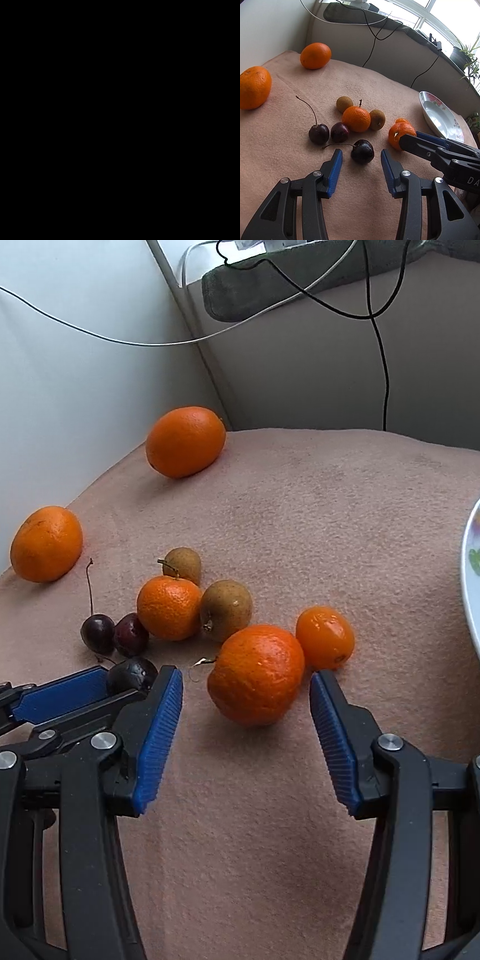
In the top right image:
How far away from the viewer does the point at [291, 142] sit? Round it.
11 centimeters

What's the z-distance of the small tangerine at [356, 119] from the camera? Round it.
14 centimeters

I need to know: is the pink cloth at [272, 166] nearer the camera than the point at [320, 105] is?
yes

Along the viewing direction, how far away is the point at [370, 179]? Round it.
11 centimeters

